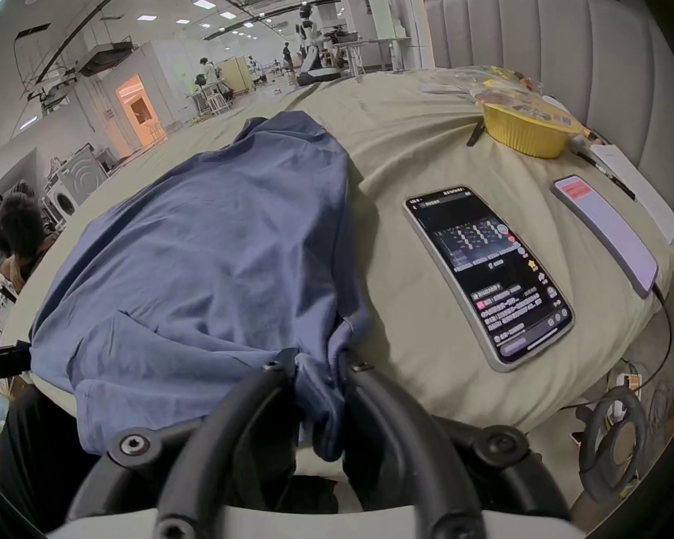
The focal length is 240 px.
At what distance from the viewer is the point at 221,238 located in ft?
0.67

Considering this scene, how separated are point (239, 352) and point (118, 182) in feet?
3.22

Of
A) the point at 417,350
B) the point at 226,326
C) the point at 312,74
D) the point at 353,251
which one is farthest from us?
the point at 312,74

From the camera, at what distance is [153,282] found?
0.604ft

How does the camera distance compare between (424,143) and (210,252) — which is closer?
(210,252)

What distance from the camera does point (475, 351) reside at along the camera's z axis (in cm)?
11.3

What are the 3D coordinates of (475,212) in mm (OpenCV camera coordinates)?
(114, -44, 168)

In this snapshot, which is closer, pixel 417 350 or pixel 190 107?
pixel 417 350

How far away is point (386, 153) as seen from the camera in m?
0.26

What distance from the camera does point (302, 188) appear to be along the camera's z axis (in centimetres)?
20.8

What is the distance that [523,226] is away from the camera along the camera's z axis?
0.16 m

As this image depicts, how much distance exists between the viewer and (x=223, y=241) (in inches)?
7.89

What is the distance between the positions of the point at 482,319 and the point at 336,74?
13.293ft

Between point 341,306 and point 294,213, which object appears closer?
point 341,306

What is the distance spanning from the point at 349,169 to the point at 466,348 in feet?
0.68

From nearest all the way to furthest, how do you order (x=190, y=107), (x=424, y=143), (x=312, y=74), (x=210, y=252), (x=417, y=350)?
(x=417, y=350), (x=210, y=252), (x=424, y=143), (x=312, y=74), (x=190, y=107)

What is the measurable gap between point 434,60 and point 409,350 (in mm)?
1190

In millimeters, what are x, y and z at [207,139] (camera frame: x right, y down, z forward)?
(-349, -351, 509)

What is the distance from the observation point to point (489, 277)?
0.433 ft

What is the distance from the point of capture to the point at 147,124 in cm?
440.8

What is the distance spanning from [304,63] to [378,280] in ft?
13.86

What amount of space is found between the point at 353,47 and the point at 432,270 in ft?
14.81

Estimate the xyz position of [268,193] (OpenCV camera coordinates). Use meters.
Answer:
(-0.070, -0.077, 0.225)
